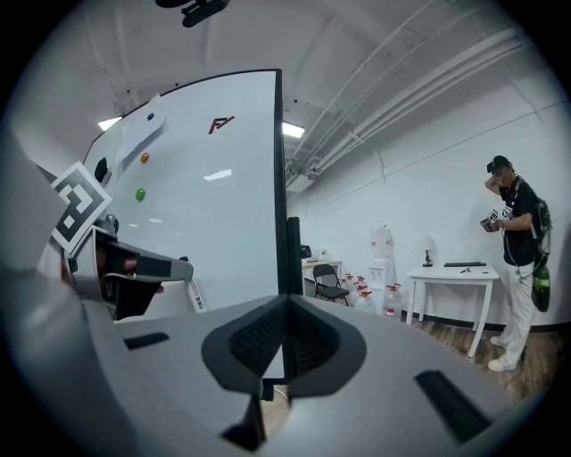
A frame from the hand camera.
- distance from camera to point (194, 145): 0.25 metres
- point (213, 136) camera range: 0.26 metres
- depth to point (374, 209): 2.16 metres
